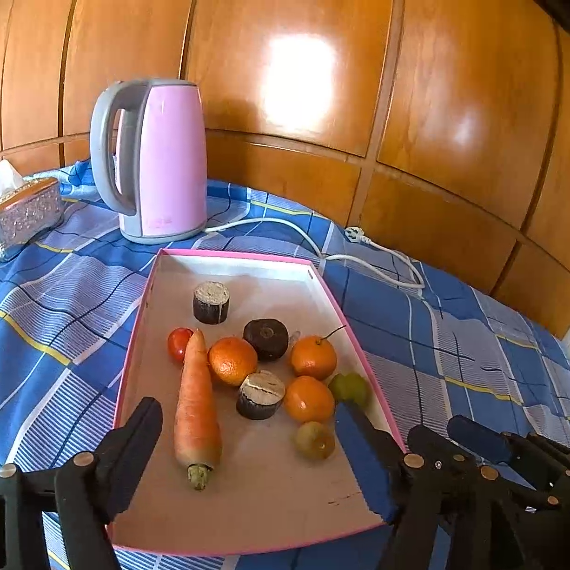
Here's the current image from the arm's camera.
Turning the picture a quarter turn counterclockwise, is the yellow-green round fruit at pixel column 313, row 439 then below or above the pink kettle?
above

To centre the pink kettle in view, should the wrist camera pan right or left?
left

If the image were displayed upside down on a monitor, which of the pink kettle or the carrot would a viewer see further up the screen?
the carrot

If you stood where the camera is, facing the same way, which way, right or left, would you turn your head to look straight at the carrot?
left

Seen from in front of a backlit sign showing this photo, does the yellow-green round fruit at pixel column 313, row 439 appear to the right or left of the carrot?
right

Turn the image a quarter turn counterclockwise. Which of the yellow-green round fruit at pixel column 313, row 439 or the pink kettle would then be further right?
the yellow-green round fruit

